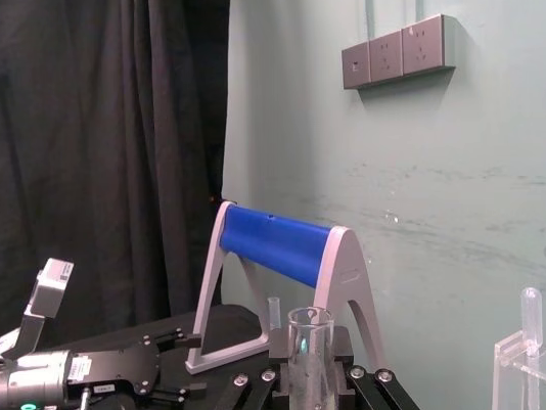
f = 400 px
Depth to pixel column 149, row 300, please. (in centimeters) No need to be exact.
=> Around 114 centimetres
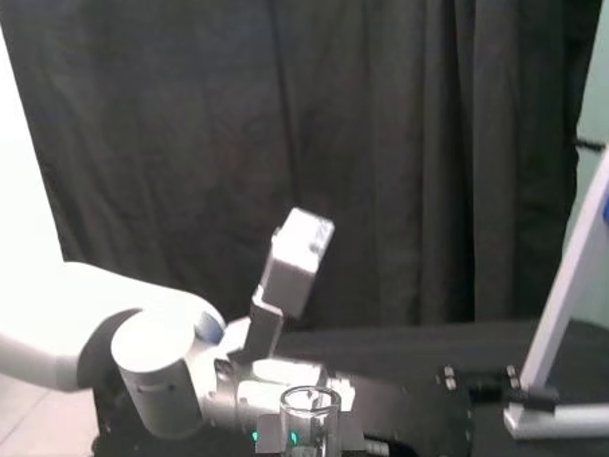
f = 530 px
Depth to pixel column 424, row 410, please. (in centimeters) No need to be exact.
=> Around 33 centimetres
